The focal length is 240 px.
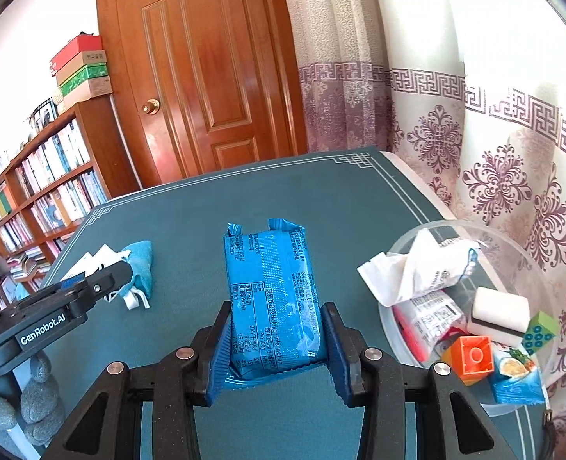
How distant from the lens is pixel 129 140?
0.889 metres

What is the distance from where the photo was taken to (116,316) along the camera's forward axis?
0.240 metres

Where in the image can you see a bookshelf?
(51, 183)

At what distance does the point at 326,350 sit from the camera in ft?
0.317

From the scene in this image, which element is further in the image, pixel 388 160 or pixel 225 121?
pixel 225 121

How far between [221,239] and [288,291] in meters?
0.240

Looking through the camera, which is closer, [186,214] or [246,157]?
[186,214]

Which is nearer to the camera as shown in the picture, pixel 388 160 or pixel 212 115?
pixel 388 160

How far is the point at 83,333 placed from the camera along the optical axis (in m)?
0.219

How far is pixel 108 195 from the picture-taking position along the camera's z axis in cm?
78.9

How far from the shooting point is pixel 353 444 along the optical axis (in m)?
0.118

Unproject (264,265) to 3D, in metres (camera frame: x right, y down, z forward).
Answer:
(-0.009, 0.018, 0.119)

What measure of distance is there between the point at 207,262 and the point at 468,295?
315 millimetres

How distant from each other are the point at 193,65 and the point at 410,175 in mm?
878

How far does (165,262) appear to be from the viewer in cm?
30.8

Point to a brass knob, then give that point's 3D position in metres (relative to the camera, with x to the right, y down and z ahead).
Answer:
(150, 107), at (-0.550, -0.527, 0.810)

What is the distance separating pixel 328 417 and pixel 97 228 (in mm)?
573

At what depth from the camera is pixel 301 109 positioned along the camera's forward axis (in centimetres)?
90.5

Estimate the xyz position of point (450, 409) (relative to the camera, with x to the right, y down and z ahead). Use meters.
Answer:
(0.050, 0.051, 0.042)
